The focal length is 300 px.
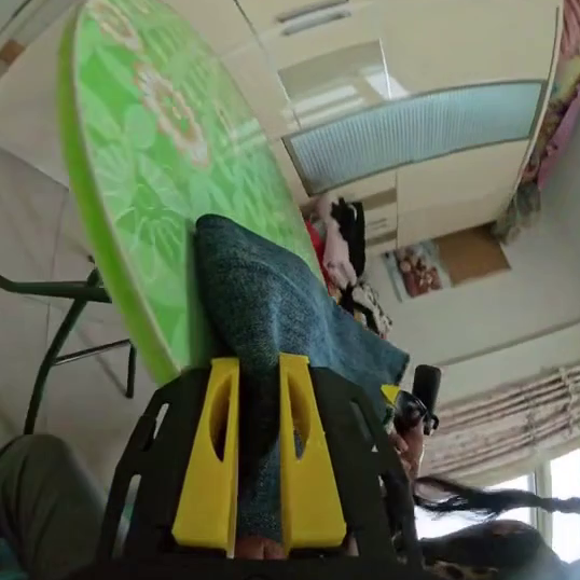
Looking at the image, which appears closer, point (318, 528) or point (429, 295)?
point (318, 528)

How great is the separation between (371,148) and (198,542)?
1973mm

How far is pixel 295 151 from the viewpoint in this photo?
161.3 centimetres

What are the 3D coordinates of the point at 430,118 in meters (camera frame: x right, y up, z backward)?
(0.824, 1.018, -1.555)

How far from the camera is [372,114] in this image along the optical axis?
1.498 meters

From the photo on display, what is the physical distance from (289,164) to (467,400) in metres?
2.432

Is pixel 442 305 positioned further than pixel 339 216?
Yes

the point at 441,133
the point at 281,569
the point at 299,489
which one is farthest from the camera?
the point at 441,133

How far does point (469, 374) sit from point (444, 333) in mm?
461

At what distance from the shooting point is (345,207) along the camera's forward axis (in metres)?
1.941

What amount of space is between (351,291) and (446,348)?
1153mm

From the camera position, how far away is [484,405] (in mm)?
2258

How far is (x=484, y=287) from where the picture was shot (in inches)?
110.14

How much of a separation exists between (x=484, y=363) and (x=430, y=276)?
1018mm

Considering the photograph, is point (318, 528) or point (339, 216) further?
point (339, 216)

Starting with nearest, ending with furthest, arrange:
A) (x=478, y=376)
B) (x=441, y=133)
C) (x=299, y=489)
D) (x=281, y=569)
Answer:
(x=281, y=569)
(x=299, y=489)
(x=441, y=133)
(x=478, y=376)

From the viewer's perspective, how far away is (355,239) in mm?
1880

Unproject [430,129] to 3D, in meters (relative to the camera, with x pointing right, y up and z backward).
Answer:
(0.856, 0.988, -1.642)

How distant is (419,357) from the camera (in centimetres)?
277.3

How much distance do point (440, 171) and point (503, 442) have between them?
2256 millimetres

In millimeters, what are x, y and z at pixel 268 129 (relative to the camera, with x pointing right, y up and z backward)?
(-81, 811, -1444)

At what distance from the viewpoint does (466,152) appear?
1.836 meters

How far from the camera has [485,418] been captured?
2217mm
